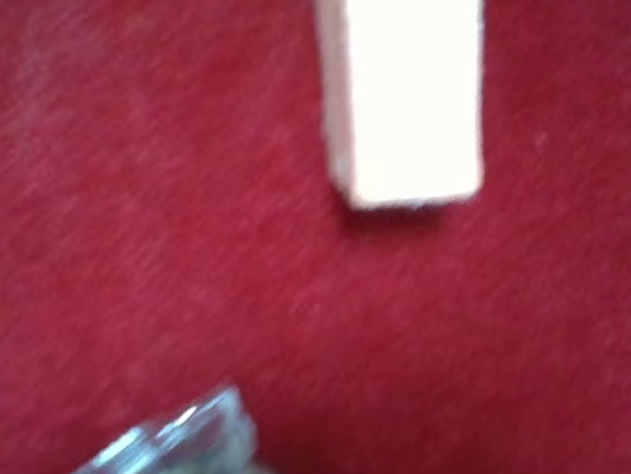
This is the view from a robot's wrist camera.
If I'm looking through this camera, how far away is the spot at pixel (x=621, y=31)? Measure in centimetres. -> 22.4 centimeters
I want to know how far the spot at pixel (x=232, y=447) is from the camera. Measure in centimetres. -> 21.9 centimeters
What is the depth value of the block near (x=405, y=58)? Measure in centimetres. -> 18.9 centimeters
How far apart, point to point, are the spot at pixel (x=621, y=31) and the block near (x=405, y=58)? Measure in centimetres. -> 6.6 centimeters
Between the spot at pixel (x=306, y=175) and the spot at pixel (x=232, y=447), what's the distance? Measure in centimetres. -> 6.7 centimeters
How far into the scene is the spot at pixel (x=624, y=421), counting from the camera? Measure in centimetres. -> 25.2 centimeters
